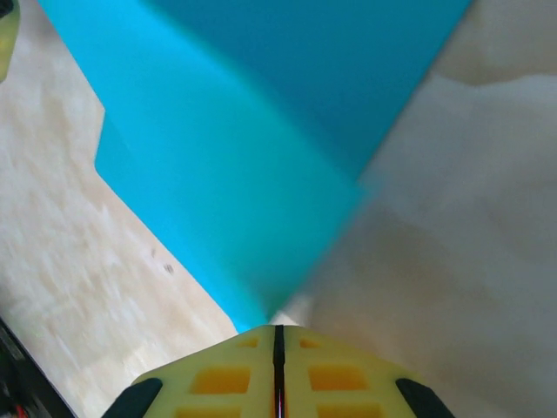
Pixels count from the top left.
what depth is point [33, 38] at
15.2 centimeters

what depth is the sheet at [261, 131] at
8.7 centimeters

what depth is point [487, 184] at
6.6 centimeters

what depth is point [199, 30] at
8.7 centimeters

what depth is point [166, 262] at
13.5 centimeters

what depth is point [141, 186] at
13.0 centimeters

